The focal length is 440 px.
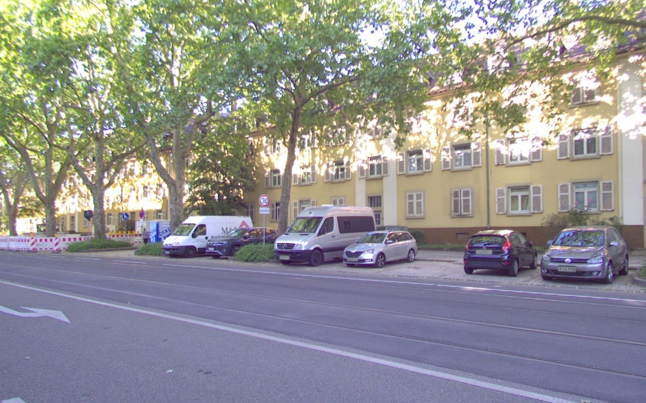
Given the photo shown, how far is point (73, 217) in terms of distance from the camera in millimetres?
64352

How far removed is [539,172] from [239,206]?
25003mm

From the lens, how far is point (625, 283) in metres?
11.8

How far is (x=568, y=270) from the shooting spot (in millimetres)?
11904

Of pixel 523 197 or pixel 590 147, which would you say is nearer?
pixel 590 147

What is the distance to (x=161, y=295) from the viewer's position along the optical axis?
974 cm

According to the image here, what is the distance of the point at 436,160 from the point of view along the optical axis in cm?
2936

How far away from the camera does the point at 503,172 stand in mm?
26538

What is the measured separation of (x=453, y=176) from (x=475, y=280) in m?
16.2

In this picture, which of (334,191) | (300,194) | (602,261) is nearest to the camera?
(602,261)

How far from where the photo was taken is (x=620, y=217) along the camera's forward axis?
22619mm

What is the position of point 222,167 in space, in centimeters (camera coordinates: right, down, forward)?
(-870, -287, 3802)

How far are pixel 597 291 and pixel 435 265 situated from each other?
8.11 m

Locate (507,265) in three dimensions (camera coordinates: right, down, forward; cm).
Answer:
(579, 194, 1356)

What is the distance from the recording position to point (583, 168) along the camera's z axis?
23.8 meters

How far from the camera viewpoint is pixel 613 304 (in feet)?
26.2

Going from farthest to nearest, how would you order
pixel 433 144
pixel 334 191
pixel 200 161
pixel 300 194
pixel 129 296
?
pixel 200 161 > pixel 300 194 > pixel 334 191 > pixel 433 144 > pixel 129 296

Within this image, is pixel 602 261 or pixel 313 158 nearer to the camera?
pixel 602 261

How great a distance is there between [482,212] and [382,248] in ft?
40.2

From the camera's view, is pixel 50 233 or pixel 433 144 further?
pixel 50 233

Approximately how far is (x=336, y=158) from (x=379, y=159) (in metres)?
3.68

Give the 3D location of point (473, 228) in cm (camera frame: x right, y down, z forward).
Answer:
(954, 165, 2747)

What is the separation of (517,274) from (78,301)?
12.3 meters
